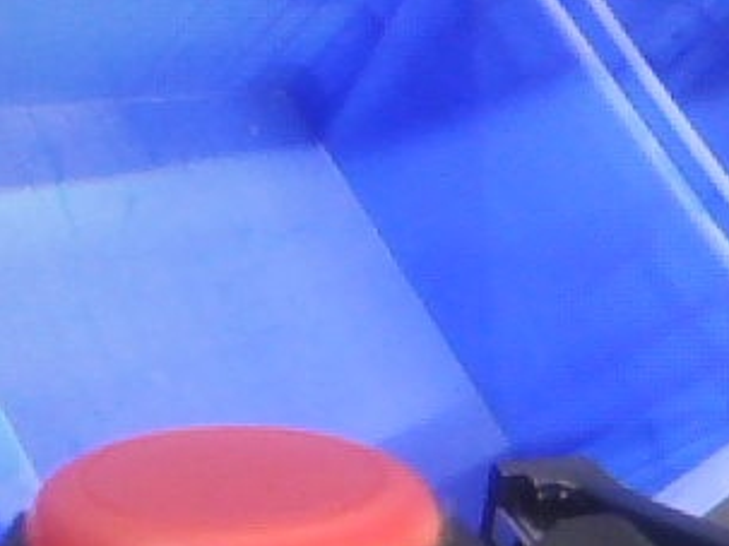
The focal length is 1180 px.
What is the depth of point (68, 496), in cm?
9.4
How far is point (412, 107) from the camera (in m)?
0.661
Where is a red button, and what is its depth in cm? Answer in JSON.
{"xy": [224, 539], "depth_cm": 8.4}
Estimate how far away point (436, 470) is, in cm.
61.8
